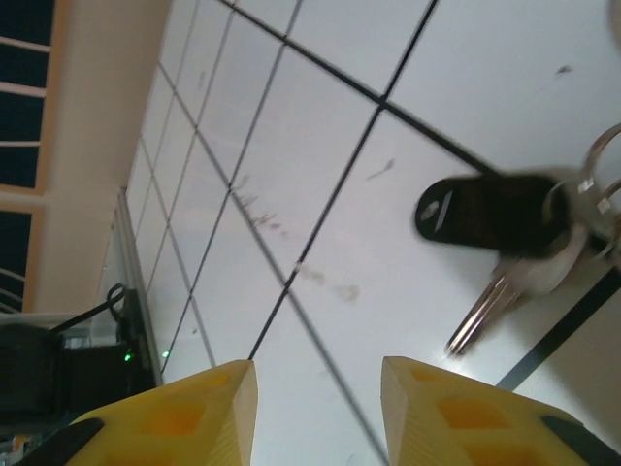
Input: I need to know: is pixel [329, 54] over 10 in from the camera? Format: JSON
Output: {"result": false}
Input: Where along the depth axis is pixel [16, 266], counting from the camera (inches)? Format: JSON
Output: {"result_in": 23.8}
Input: Could you estimate how far pixel [92, 99] is from the camera (inches)? Format: JSON
Output: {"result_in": 20.1}
Input: From this vantage point, how far off is pixel [440, 303] (inches)? Format: JSON
Output: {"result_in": 4.9}
Input: Quick check: how far is pixel [92, 99] from pixel [440, 303] (inches)? Format: JSON
Output: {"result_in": 21.7}
